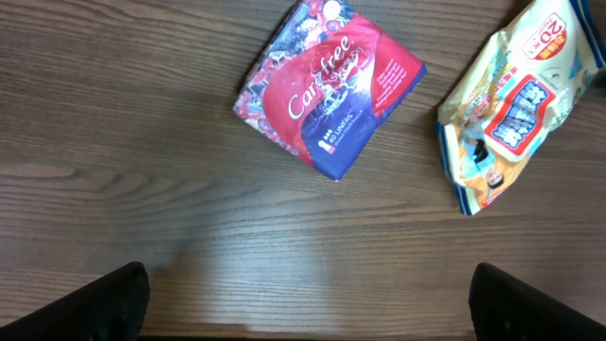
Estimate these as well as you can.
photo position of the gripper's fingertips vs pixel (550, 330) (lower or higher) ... higher
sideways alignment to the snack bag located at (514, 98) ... 21.2 cm to the right
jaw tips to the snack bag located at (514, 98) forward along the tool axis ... 23.8 cm
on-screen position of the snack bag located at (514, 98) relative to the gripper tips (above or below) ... above
